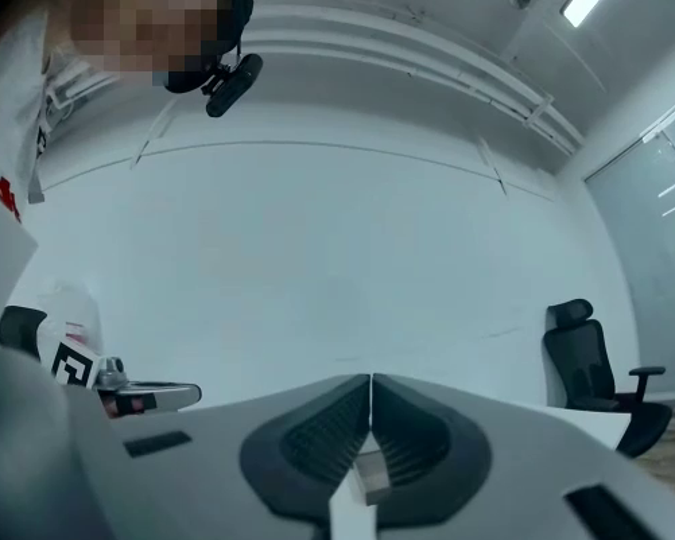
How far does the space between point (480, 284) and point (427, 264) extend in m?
0.301

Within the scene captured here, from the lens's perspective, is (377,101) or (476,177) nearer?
(476,177)

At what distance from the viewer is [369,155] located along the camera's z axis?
1.008 meters

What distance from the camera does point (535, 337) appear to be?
755mm

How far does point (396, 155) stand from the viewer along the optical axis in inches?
40.73

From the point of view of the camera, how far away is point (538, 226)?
102.9cm

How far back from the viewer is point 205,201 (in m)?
0.833

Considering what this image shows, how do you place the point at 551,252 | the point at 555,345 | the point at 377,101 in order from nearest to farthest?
the point at 555,345 < the point at 551,252 < the point at 377,101

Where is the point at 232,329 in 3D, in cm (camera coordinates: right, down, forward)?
(-37.6, 20.5, 68.4)

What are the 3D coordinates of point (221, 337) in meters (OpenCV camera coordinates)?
(-0.415, 0.233, 0.671)

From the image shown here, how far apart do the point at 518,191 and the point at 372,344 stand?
1551mm

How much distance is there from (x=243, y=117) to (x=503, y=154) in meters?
1.995

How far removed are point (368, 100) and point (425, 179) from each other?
2.744 feet

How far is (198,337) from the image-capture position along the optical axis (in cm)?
66.1

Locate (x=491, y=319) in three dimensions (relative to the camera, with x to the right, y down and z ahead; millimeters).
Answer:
(712, 236, 772)

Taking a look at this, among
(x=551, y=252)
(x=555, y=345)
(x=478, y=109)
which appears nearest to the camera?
(x=555, y=345)

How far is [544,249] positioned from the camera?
0.967 metres

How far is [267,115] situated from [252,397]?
1.438m

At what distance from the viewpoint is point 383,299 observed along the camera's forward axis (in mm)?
767

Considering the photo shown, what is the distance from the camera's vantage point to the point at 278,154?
0.949 metres

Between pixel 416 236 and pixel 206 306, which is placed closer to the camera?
pixel 206 306

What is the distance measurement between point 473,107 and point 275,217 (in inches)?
89.11

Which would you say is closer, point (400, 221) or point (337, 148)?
point (400, 221)
